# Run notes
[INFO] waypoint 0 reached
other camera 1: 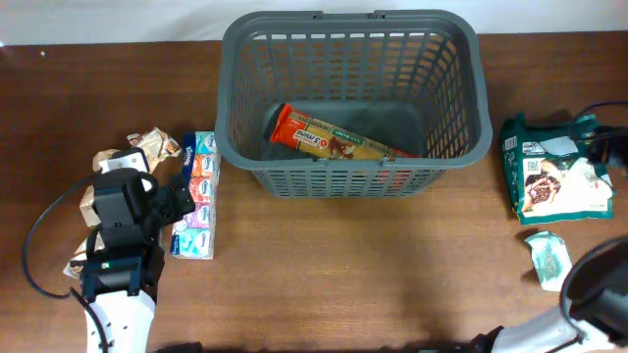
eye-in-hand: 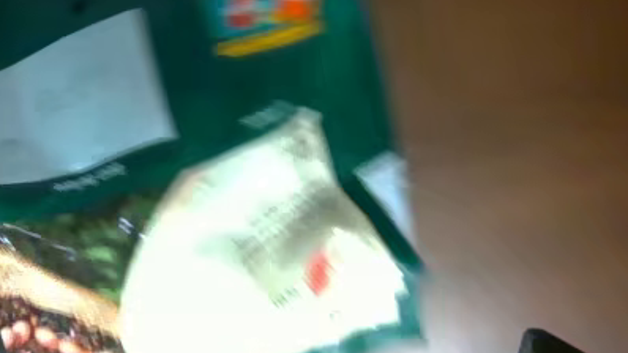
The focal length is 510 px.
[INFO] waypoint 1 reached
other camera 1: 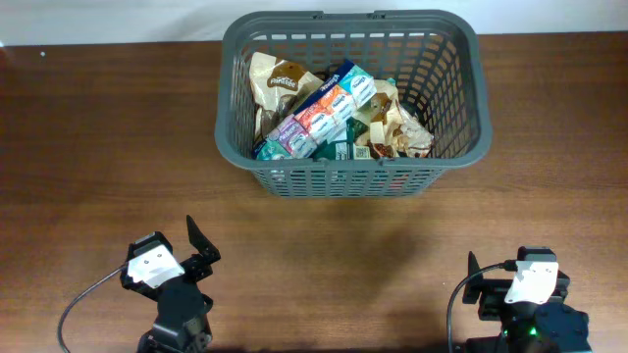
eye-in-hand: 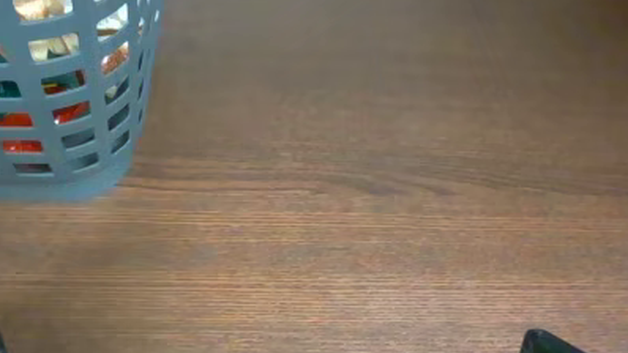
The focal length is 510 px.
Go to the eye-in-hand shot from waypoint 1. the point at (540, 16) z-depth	559 millimetres.
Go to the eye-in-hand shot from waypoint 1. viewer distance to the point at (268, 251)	331 millimetres.
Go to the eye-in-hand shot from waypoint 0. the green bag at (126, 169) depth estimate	158 millimetres.
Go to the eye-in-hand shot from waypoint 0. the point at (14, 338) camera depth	170 millimetres.
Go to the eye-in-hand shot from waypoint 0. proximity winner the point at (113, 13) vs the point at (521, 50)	The point at (113, 13).
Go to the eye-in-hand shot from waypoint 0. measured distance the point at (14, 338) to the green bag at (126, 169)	75 millimetres.
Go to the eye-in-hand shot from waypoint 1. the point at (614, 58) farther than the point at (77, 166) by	214 millimetres.
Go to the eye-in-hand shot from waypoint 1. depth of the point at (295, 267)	328 millimetres.
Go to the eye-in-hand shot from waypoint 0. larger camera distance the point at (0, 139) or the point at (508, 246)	The point at (508, 246).
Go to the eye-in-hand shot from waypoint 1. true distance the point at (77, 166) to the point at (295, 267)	154 millimetres.
